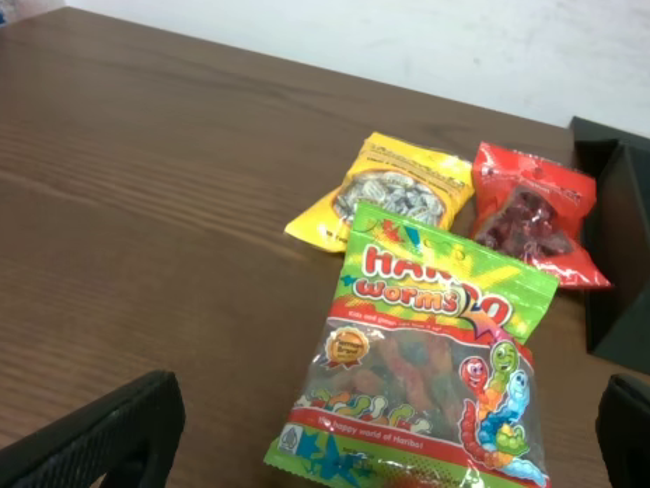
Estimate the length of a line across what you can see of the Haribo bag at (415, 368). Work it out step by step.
True span ≈ 12.9 cm
Edge pixels: (322, 335), (537, 413)
Span in the image = √((537 - 322)² + (413 - 335)²) = 229 px
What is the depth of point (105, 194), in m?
0.35
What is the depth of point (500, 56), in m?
0.59
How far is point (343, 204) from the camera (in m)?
0.33
